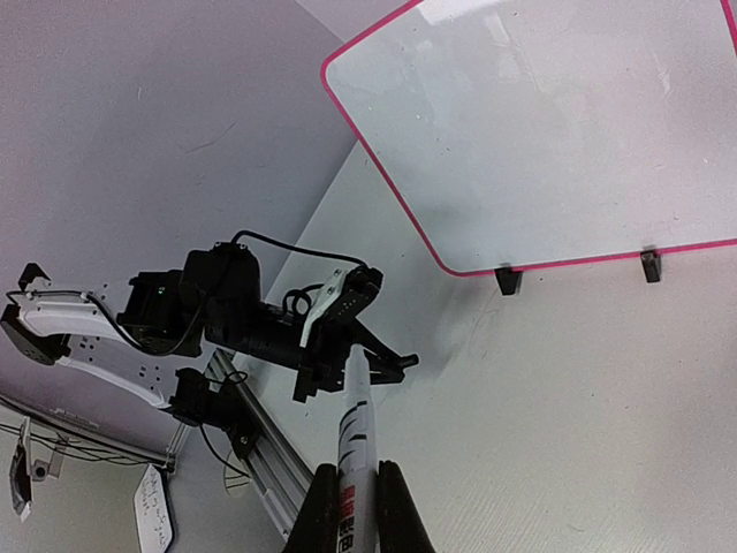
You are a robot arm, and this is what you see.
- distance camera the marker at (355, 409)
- 109mm.
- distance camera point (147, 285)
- 366mm.
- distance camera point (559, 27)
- 219mm.
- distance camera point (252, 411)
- 657mm.
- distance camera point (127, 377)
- 525mm.
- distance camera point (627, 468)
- 246mm.
